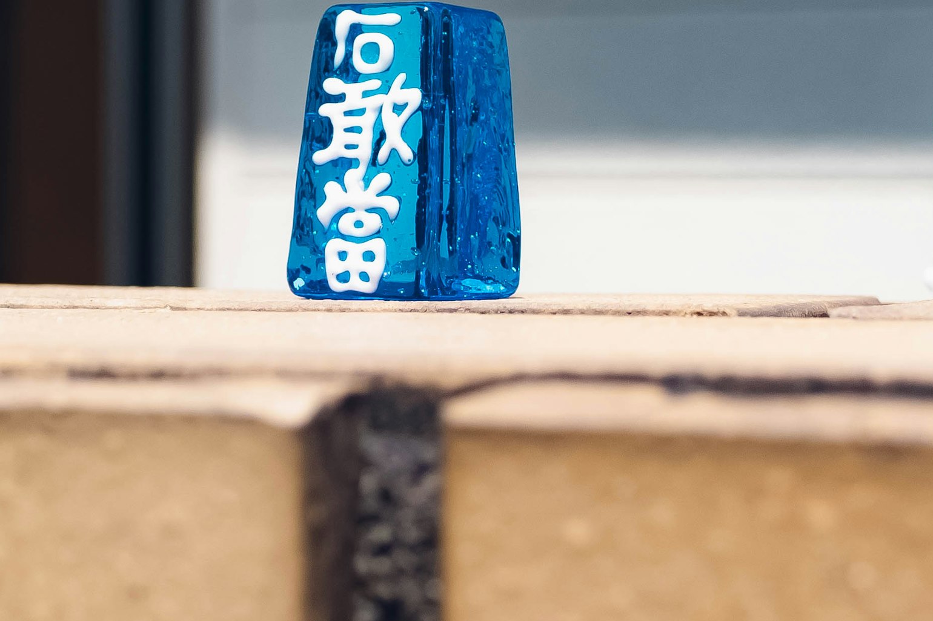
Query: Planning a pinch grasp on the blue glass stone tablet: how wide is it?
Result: 0.019 m
